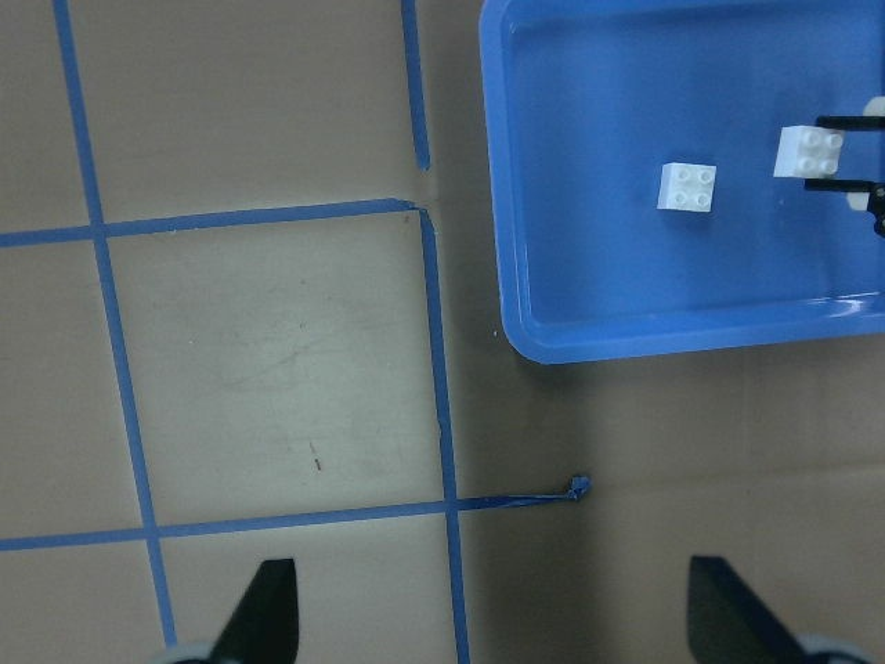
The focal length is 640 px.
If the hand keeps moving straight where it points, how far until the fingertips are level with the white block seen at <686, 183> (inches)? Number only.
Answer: 12.2
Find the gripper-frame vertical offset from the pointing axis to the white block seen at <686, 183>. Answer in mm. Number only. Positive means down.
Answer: -133
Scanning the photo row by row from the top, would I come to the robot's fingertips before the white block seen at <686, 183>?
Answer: no
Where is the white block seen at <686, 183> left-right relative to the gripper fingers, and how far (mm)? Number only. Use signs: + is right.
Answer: +159
